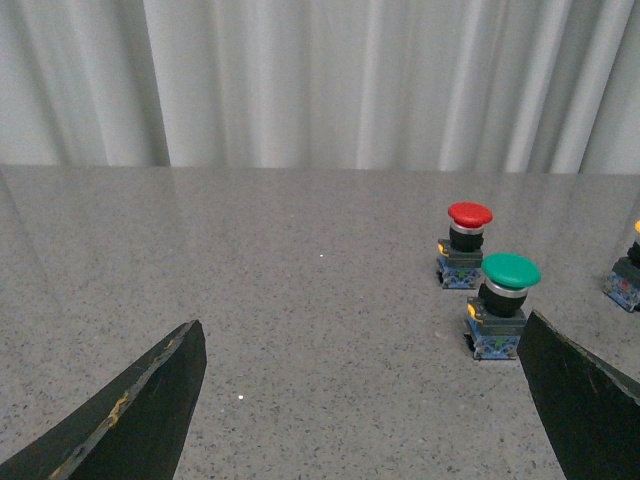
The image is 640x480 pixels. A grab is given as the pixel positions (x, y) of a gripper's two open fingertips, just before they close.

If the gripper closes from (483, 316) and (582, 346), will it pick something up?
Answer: No

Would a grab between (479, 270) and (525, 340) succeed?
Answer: Yes

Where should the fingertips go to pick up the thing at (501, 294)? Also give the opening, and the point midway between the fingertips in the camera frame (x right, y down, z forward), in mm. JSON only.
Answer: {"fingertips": [[459, 289], [547, 314]], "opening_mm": 60, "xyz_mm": [130, 40, 286]}

